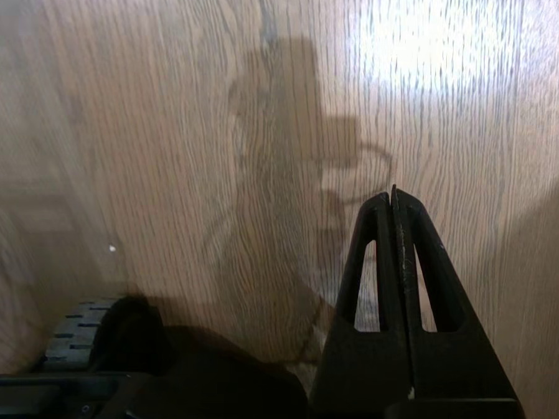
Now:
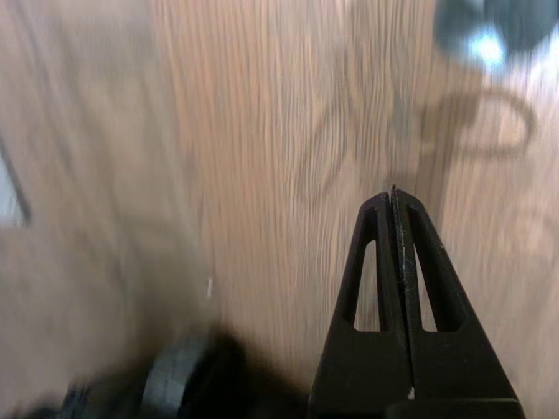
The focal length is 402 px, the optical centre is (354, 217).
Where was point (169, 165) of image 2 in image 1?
[51, 119]
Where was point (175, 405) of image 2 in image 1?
[87, 358]
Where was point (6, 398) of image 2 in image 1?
out of view
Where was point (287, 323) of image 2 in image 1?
[198, 269]
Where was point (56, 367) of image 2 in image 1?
out of view
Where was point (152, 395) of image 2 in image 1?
[58, 356]
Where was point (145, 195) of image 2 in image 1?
[27, 160]
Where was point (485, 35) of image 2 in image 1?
out of view
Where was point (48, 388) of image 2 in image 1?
out of view
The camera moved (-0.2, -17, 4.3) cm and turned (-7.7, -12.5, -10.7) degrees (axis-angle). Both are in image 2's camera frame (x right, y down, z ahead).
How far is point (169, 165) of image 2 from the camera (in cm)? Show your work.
Match in image 1: (51, 119)
Lens distortion: small
Corrected for the turn = (51, 119) rotated by (7.7, 12.5, 10.7) degrees = (185, 32)
Disparity in y = 32 − 165 = -133 px
Pixels from centre = 32 − 217 = -185 px
Depth = (focal length × move down − pixels from centre × move ahead) / disparity = (402 × (-17) − (-185) × 4.3) / (-133) = (-6834 − (-795.5)) / (-133) = -6038.5 / (-133) = 45.4 cm
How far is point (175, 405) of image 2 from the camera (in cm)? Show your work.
Match in image 1: (87, 358)
Lens distortion: small
Corrected for the turn = (87, 358) rotated by (7.7, 12.5, 10.7) degrees = (191, 251)
Disparity in y = 251 − 405 = -154 px
Pixels from centre = 251 − 217 = 34 px
Depth = (focal length × move down − pixels from centre × move ahead) / disparity = (402 × (-17) − 34 × 4.3) / (-154) = (-6834 − 146.2) / (-154) = -6980.2 / (-154) = 45.3 cm
